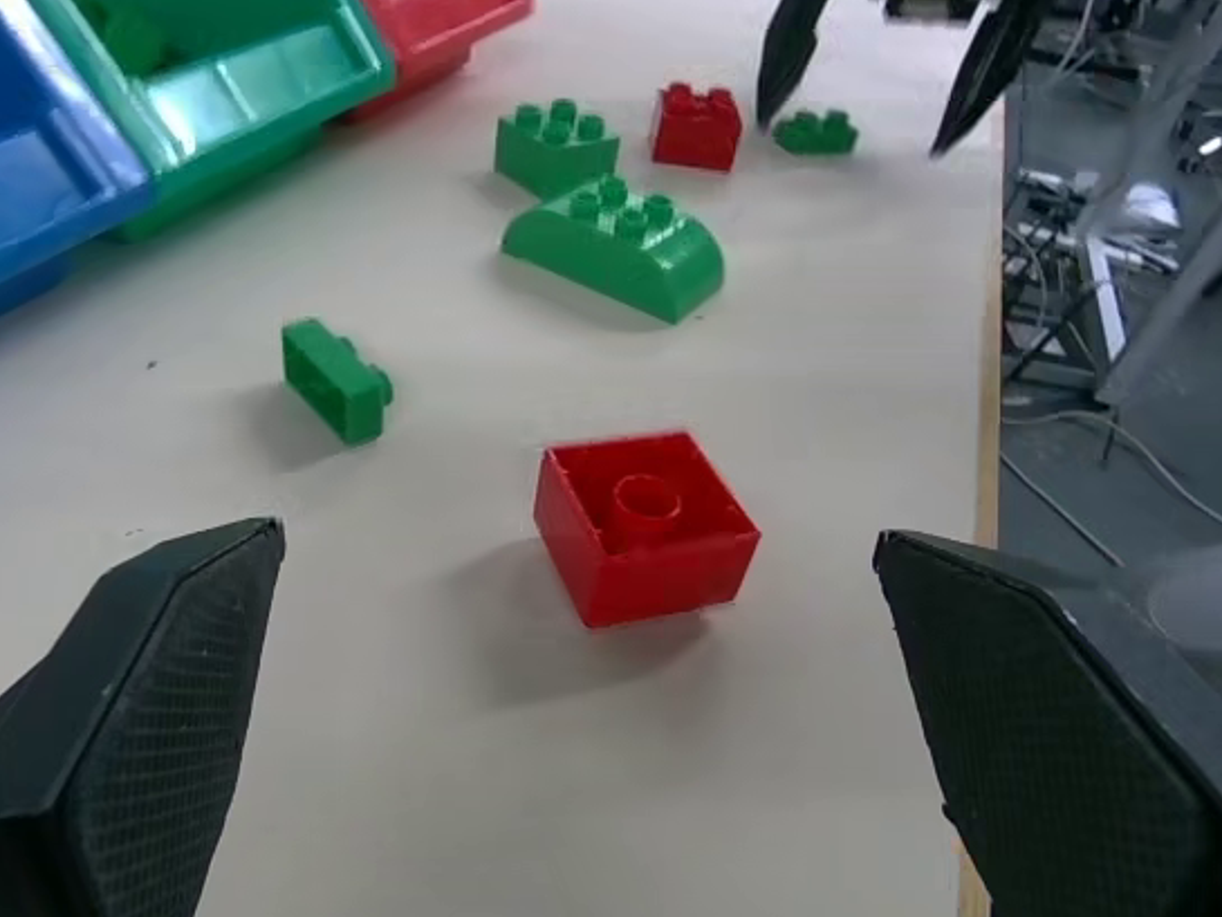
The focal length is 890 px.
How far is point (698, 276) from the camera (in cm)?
25.7
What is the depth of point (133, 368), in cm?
21.5
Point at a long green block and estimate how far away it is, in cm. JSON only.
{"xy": [337, 384], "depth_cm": 19.5}
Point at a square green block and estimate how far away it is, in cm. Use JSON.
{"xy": [557, 149], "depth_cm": 29.9}
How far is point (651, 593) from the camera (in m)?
0.161
